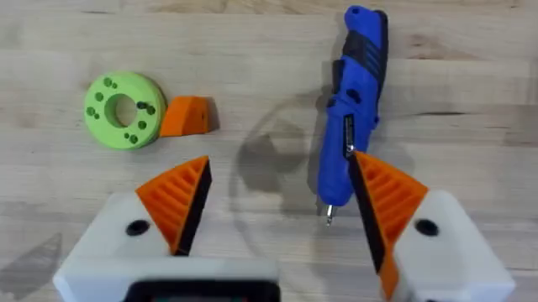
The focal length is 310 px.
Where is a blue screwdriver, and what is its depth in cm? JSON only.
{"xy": [359, 70], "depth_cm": 30.4}
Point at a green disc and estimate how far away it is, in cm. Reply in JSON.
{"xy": [118, 83], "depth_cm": 33.8}
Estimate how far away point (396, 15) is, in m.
0.333
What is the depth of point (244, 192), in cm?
36.0
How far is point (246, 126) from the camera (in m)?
0.354
